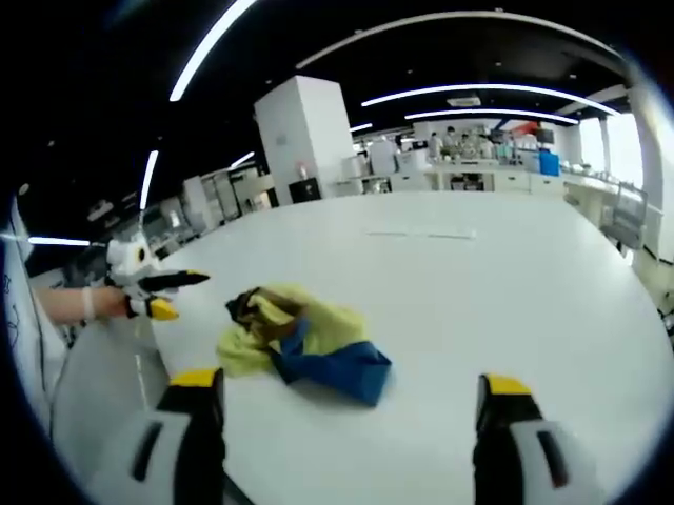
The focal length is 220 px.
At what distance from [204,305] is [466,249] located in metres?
0.591

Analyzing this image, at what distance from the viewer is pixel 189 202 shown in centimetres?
439.1

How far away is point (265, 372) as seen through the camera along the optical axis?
0.242 meters

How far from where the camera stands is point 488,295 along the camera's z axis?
0.268 metres

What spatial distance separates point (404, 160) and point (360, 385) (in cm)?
247.3

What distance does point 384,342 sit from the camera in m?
0.246

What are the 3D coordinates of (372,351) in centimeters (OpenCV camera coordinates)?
(2.4, 7.7, 20.1)

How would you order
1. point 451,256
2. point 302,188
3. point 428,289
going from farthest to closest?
point 302,188
point 451,256
point 428,289

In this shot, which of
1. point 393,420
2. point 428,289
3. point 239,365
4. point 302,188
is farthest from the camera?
point 302,188

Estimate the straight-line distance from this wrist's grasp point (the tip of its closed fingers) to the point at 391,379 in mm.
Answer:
95

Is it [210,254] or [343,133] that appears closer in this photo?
[210,254]

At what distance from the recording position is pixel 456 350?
204 mm

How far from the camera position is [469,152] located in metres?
4.263

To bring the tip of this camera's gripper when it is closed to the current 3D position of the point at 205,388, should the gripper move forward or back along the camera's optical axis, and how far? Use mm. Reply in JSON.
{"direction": "back", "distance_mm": 58}

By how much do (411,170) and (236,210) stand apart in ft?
16.146

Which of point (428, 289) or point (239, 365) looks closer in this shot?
point (239, 365)

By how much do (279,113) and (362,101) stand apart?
265.2 cm

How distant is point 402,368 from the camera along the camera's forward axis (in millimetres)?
207

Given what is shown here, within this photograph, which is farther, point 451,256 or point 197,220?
point 197,220

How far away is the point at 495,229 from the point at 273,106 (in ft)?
11.382

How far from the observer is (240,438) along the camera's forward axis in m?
0.164

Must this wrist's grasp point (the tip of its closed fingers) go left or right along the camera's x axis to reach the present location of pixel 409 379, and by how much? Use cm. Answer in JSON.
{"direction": "right", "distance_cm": 4.9}

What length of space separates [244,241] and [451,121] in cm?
616.2

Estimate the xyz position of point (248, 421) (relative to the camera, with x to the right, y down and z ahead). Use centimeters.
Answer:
(-10.8, 16.4, 18.3)

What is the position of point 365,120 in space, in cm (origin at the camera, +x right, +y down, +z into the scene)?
(52.6, -426.0, 520.4)

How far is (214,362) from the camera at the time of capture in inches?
10.78

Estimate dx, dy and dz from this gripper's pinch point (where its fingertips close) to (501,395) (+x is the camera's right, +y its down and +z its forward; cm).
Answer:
(5.4, -0.3, -6.2)
